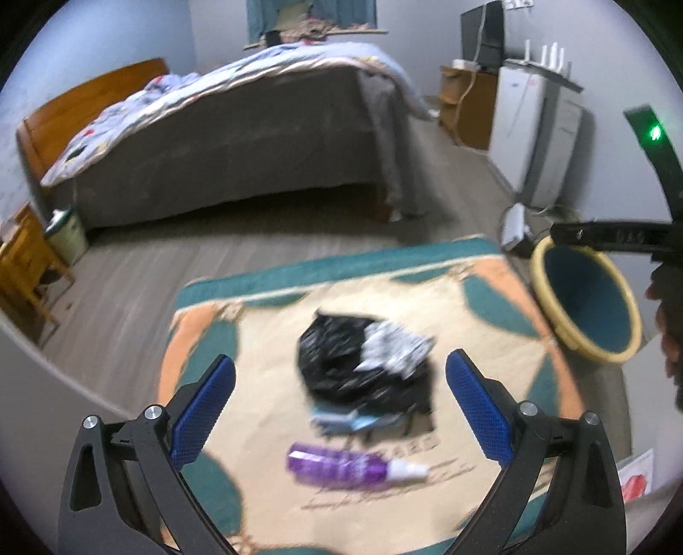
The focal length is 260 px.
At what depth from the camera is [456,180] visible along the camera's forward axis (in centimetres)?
101.2

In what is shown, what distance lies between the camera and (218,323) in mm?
319

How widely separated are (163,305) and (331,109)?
726 millimetres

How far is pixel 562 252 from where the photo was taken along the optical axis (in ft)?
1.164

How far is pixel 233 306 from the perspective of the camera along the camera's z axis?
332 millimetres

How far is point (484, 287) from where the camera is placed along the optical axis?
324 millimetres

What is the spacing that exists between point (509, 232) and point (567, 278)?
370mm

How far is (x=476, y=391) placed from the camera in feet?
0.263

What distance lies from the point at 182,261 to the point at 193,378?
0.643 m

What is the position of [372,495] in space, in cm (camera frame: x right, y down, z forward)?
(2.9, 19.8, 18.4)

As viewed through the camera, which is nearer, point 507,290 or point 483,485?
point 483,485

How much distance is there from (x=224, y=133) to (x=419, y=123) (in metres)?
1.581

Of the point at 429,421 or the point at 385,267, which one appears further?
the point at 385,267

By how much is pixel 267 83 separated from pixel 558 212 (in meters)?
1.225

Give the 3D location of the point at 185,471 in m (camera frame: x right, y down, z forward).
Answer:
(-0.169, 0.206, 0.191)

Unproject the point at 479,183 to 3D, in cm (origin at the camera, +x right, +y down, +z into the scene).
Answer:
(61.4, -43.9, 99.7)

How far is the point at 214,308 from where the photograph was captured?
33.0 cm

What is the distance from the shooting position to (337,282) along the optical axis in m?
0.348

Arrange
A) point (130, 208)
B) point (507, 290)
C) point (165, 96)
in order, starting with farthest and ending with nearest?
point (130, 208) → point (165, 96) → point (507, 290)

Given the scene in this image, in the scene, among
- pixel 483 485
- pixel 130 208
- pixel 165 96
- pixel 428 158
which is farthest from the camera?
pixel 428 158

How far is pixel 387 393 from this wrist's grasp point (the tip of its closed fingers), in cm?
11.5

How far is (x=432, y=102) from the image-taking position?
220.3cm

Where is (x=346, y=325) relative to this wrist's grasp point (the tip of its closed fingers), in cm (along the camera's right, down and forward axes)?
(0.5, 1.1, 14.9)

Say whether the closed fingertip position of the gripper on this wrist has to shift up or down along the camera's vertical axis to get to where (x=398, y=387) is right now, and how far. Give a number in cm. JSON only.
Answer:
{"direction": "down", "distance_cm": 6.1}

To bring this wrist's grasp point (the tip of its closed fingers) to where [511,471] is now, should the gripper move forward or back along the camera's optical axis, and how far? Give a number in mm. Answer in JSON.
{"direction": "back", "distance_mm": 89}

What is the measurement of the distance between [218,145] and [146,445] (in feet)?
2.703
